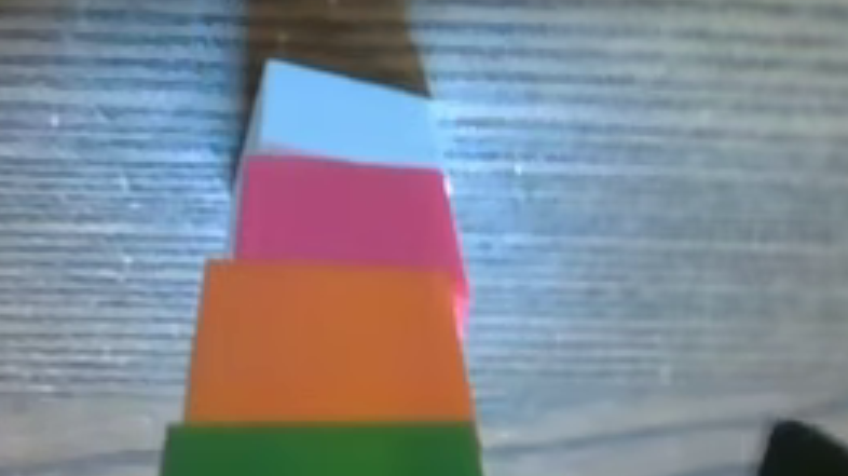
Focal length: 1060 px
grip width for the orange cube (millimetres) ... 24
